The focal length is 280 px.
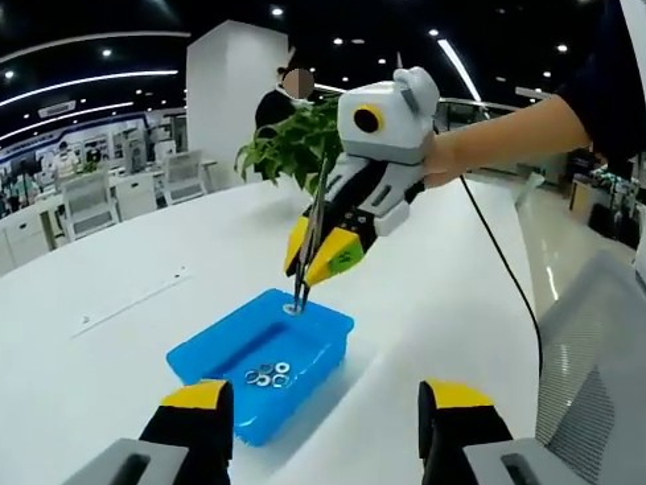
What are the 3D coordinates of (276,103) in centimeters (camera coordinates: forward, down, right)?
(148.8, -82.2, -27.1)

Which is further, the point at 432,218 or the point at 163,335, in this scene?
the point at 432,218

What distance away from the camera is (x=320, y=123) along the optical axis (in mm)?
705

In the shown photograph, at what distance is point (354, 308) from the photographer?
0.395 metres

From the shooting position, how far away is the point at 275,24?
2.873 metres

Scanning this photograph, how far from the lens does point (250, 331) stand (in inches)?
12.48

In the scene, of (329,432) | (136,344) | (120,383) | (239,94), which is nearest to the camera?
(329,432)

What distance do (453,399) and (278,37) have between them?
417.3 cm

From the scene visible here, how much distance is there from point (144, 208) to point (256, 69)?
216.6cm

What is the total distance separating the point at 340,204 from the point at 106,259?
63.6 cm

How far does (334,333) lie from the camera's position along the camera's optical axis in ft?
0.988

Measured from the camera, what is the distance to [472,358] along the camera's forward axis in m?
0.285

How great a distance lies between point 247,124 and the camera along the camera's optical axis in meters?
3.071

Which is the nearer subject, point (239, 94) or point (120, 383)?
point (120, 383)

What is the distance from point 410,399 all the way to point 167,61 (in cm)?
536.0

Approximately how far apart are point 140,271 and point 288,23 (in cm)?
394.6

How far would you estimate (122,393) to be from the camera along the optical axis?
221 mm

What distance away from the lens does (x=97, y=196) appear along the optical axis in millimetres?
1748

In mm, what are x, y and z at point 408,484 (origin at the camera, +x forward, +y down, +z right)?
(153, 194, 70)

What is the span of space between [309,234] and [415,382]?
199 millimetres

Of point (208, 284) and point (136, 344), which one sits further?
point (208, 284)

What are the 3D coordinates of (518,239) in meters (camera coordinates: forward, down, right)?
(0.656, -0.016, 0.558)

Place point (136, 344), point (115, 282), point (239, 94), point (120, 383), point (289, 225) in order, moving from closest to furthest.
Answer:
point (120, 383), point (136, 344), point (115, 282), point (289, 225), point (239, 94)
